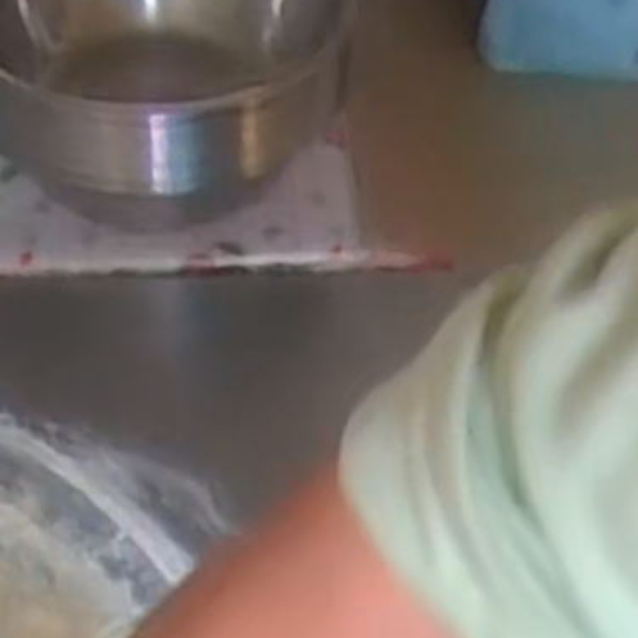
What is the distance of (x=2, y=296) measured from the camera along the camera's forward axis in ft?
2.735

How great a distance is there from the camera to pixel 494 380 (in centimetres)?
30.2

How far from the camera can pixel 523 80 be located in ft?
8.147

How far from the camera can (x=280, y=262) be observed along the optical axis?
84.4 centimetres

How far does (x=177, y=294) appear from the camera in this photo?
853 millimetres

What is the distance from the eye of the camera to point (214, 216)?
2.768 ft

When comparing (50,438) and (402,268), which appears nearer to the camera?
(50,438)

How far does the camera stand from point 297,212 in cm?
87.4

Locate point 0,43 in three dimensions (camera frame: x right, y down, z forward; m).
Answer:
(-0.193, -0.167, 0.812)

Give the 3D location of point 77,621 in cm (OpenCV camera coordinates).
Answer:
(-11.7, 14.6, 64.3)

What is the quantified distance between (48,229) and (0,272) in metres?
0.045

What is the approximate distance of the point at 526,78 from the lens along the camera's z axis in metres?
2.469

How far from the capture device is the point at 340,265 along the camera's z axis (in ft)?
2.780

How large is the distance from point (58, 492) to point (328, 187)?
0.289 metres

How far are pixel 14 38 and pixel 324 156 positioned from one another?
0.212 m

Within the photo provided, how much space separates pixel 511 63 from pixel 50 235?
62.90 inches

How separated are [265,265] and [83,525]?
8.48 inches

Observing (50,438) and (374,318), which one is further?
(374,318)

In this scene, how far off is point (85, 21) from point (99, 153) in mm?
146

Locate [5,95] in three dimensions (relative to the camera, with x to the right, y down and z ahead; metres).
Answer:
(-0.175, -0.125, 0.746)
